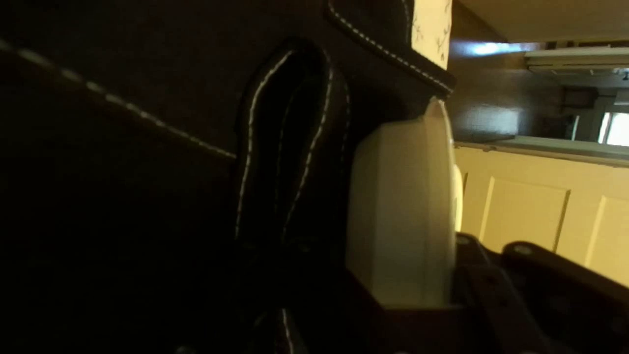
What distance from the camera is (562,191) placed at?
4.130 ft

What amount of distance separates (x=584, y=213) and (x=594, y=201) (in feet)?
0.163

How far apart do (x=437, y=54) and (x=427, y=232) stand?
19.1 centimetres

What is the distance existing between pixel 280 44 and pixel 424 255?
87 mm

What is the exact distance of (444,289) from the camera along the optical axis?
0.113 meters

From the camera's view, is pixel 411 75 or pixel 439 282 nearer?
pixel 439 282

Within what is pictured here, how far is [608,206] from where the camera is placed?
3.886 feet

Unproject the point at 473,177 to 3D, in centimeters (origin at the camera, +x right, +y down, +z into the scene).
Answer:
(62.1, -0.9, 142.7)

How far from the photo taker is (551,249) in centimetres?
130.2

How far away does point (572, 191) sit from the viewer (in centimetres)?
124.1

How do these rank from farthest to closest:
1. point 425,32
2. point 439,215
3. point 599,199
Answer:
point 599,199, point 425,32, point 439,215

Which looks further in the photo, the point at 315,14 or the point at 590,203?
the point at 590,203

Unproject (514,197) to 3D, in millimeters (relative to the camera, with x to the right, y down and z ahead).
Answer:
(740, 69, 1354)

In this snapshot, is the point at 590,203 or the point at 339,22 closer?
the point at 339,22

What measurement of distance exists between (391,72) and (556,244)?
141.6cm

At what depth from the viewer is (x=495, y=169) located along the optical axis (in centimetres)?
138.2

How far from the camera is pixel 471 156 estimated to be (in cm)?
142.7

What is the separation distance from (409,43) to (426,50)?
0.231ft

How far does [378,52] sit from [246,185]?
0.283ft

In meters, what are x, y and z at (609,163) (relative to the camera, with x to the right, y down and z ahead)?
(0.948, -0.052, 1.172)

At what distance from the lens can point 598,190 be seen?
119.6 centimetres

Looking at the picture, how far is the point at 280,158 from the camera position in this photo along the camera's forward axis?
134 mm

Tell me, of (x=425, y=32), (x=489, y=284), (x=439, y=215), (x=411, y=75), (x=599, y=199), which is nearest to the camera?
(x=489, y=284)
